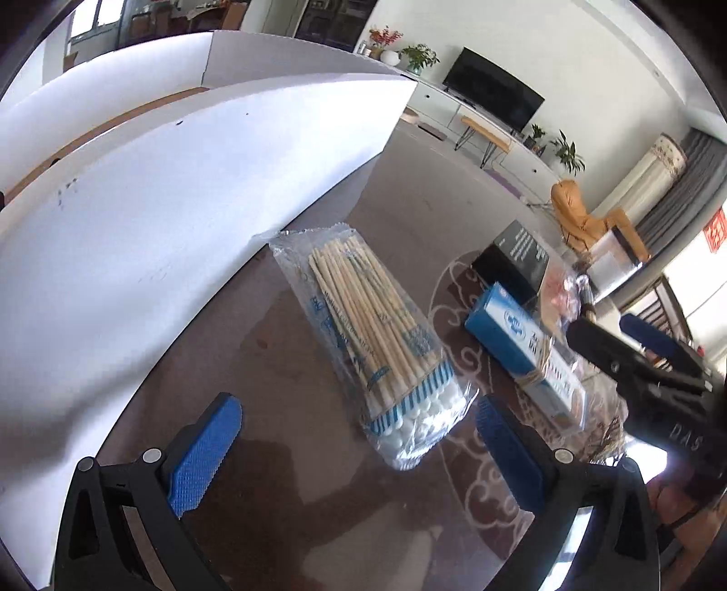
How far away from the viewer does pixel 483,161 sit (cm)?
about 205.0 cm
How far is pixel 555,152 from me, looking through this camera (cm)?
about 178.9 cm
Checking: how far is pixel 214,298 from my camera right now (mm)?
about 136 mm
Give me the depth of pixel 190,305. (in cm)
about 11.6 cm
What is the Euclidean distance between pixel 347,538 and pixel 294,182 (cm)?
about 19.1 cm
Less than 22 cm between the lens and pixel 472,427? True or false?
true
